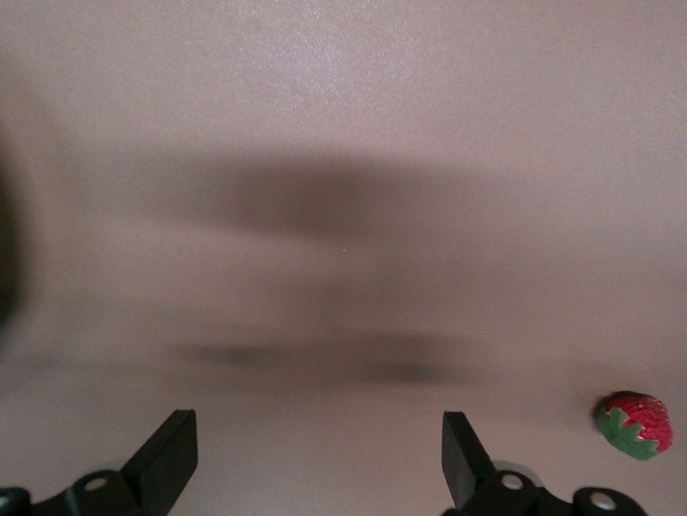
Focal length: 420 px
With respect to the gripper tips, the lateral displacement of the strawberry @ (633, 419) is 160 mm right.
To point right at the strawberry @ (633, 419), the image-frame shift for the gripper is down.
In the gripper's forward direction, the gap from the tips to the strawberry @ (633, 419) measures 49 mm.
